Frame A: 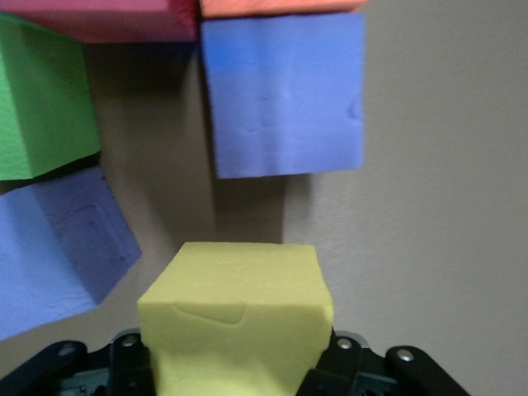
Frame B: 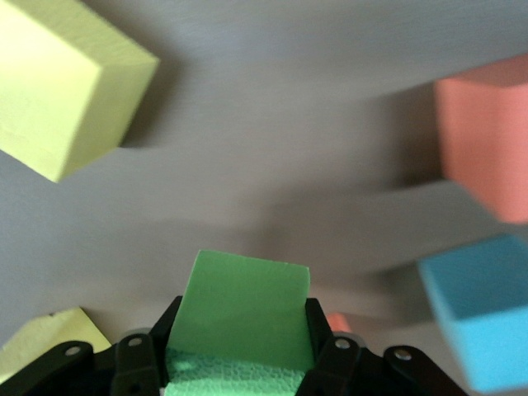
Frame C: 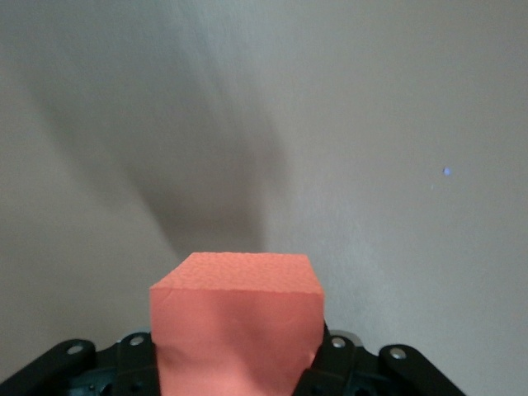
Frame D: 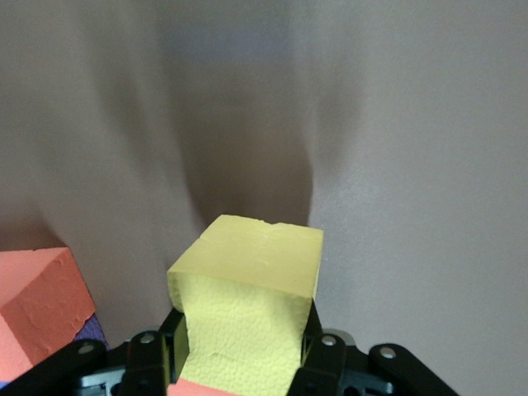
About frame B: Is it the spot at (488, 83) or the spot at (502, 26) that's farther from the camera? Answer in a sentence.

Of the spot at (488, 83) and the spot at (502, 26), the one with the larger depth is the spot at (502, 26).

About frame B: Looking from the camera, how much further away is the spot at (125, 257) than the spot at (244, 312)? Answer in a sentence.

The additional distance from the camera to the spot at (125, 257), beyond the spot at (244, 312), is 112 mm.

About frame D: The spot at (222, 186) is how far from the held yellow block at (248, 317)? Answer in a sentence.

A string stretched from the held yellow block at (248, 317) to the spot at (222, 186) would measure 95 mm.

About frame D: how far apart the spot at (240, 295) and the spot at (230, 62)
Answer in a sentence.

Taking depth into account, the spot at (240, 295) and the spot at (230, 62) are 120 mm apart.

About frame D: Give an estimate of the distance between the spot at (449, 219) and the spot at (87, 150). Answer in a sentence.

A string stretched from the spot at (449, 219) to the spot at (87, 150) would measure 230 mm.

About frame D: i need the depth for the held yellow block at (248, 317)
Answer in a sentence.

The camera is separated from the held yellow block at (248, 317) by 126 mm.

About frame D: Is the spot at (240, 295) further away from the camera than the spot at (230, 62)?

No.

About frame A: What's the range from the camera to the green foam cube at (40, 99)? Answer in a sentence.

The green foam cube at (40, 99) sits 133 mm from the camera.

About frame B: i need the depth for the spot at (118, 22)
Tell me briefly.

The depth of the spot at (118, 22) is 173 mm.

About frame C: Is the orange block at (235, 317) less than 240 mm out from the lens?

Yes.

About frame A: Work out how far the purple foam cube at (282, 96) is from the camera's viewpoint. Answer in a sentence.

Along the camera's viewing axis, the purple foam cube at (282, 96) is 122 mm out.

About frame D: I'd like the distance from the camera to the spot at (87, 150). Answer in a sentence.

The range from the camera to the spot at (87, 150) is 197 mm.

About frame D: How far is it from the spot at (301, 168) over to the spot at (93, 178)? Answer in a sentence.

The vector from the spot at (301, 168) to the spot at (93, 178) has a length of 133 mm.

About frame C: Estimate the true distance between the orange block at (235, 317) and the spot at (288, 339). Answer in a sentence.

The segment joining the orange block at (235, 317) and the spot at (288, 339) has a length of 19 mm.

